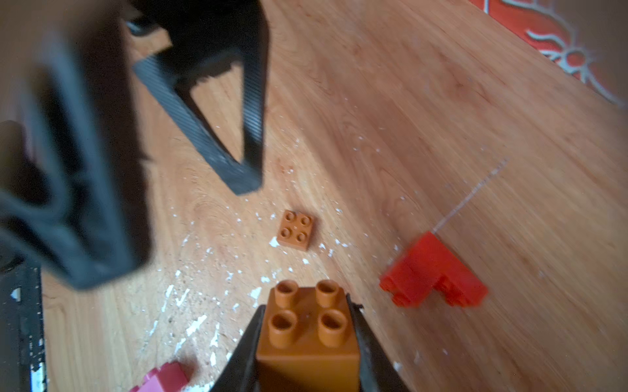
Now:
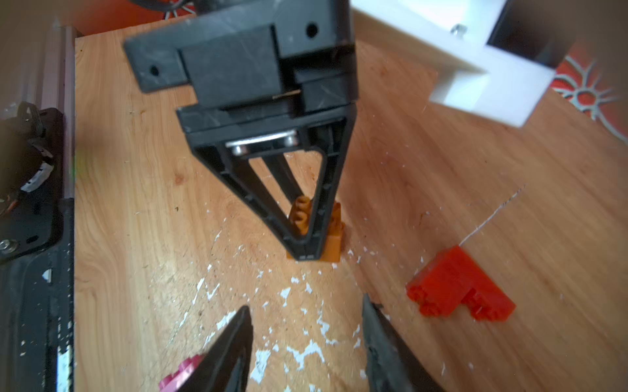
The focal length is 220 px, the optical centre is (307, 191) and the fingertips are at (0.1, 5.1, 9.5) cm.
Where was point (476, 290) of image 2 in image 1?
[447, 276]
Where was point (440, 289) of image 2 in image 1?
[409, 278]
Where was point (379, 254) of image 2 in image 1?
[352, 246]
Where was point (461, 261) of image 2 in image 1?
[432, 247]
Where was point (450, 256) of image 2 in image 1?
[421, 242]
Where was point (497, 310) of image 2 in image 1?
[468, 296]
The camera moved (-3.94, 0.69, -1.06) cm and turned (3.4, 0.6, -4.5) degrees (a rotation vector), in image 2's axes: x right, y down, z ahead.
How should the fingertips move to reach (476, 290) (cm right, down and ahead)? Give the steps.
Match in image 1: (447, 276)
Lens distortion: small
Corrected for the turn = (447, 276) rotated by (-3.4, -0.6, 4.5) degrees = (440, 302)
Shift in x = 440 - 476 = -36 px
Pixels from centre = 440 - 307 = 133 px
Depth = (focal length * move right - pixels from centre * move ahead) / shift = (220 * (-3.94) - 133 * (-1.06)) / (-36) = (-866.8 - (-140.98)) / (-36) = -725.82 / (-36) = 20.2 cm
Right of the camera: about 15.6 cm
Down from the camera: about 8.5 cm
From the fingertips = (right, down, depth) - fingertips = (15.6, 8.5, 20.2) - (0.1, 5.1, 9.5) = (15.5, 3.4, 10.7) cm
Would closing now pinch that exact spot? no
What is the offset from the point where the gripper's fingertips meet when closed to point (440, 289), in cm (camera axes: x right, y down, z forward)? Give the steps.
Match in image 1: (409, 278)
Lens distortion: small
Corrected for the turn = (409, 278) rotated by (-3.4, -0.6, 4.5) degrees = (401, 301)
Shift in x = 401 - 440 = -39 px
Pixels from centre = 401 - 307 = 94 px
Depth = (focal length * move right - pixels from centre * move ahead) / shift = (220 * (-3.94) - 94 * (-1.06)) / (-39) = (-866.8 - (-99.64)) / (-39) = -767.16 / (-39) = 19.7 cm
Right of the camera: about 12.0 cm
Down from the camera: about 8.2 cm
From the fingertips = (right, down, depth) - fingertips = (12.0, 8.2, 19.7) - (0.1, 5.1, 9.5) = (11.9, 3.1, 10.2) cm
Would closing now pinch that exact spot? no
